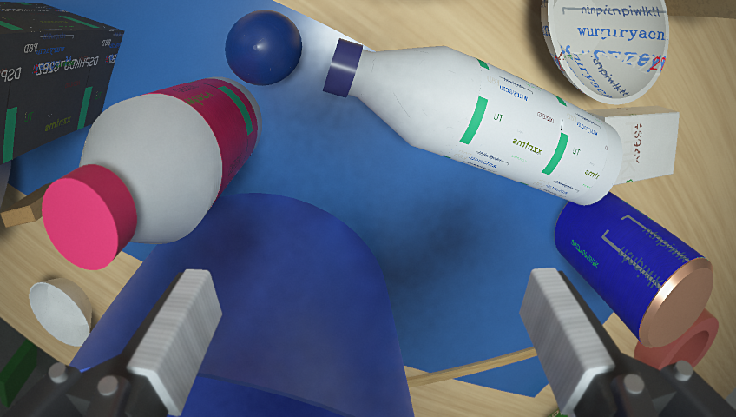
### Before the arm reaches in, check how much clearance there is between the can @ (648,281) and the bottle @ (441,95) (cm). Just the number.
1.8

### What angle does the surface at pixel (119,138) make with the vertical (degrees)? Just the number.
30

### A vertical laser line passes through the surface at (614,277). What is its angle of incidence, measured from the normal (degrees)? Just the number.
90

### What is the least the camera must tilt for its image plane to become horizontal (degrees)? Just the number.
24

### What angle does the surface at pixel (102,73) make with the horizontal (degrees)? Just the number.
90

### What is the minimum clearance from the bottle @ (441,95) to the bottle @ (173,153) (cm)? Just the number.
4.3

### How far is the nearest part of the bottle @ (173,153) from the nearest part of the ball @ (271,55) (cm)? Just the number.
0.7

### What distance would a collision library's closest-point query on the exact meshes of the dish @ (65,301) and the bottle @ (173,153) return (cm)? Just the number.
16.8

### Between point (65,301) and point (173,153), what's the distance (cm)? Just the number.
28.0

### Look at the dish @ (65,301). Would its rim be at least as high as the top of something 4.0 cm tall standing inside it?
No.

